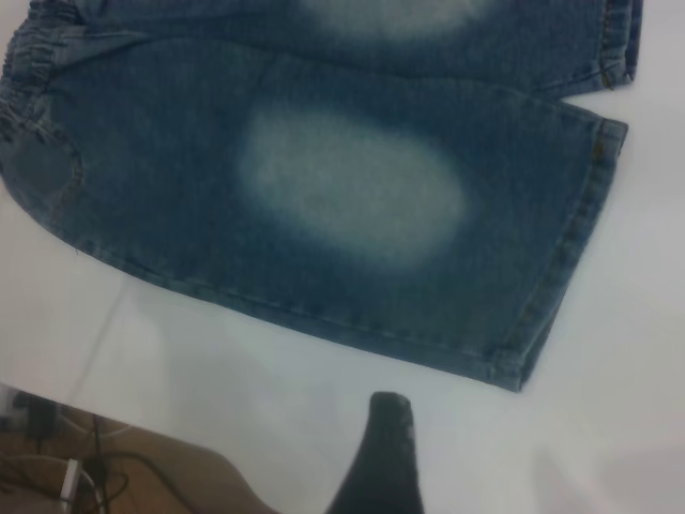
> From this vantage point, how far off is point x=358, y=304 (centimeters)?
46 cm
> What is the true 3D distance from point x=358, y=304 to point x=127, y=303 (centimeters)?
19 cm
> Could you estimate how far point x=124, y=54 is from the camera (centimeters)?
57 cm
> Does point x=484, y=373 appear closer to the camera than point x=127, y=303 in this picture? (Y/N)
Y
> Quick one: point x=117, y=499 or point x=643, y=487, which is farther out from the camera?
point x=117, y=499
